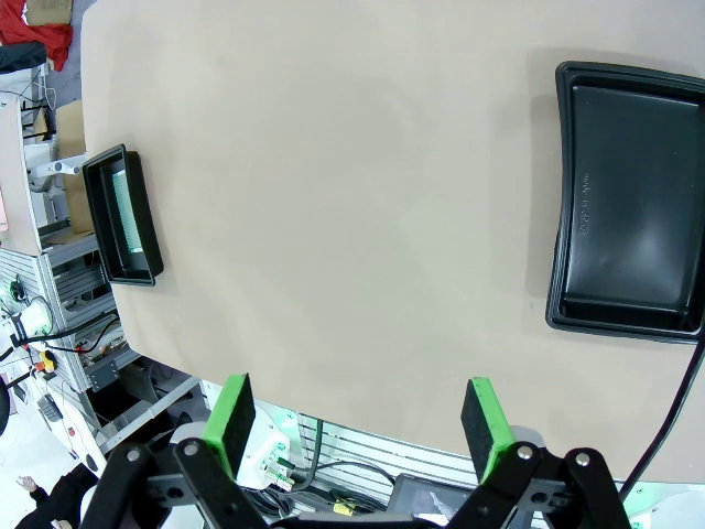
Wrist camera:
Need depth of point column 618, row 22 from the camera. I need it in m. Approximately 0.194 m
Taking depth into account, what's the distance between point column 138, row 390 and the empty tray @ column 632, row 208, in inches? Approximately 102.2 in
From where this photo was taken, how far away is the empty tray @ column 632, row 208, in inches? Approximately 9.3 in
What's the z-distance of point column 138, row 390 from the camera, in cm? Approximately 215.5 cm
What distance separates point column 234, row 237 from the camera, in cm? Approximately 41.5 cm
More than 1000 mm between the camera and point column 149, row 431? Yes
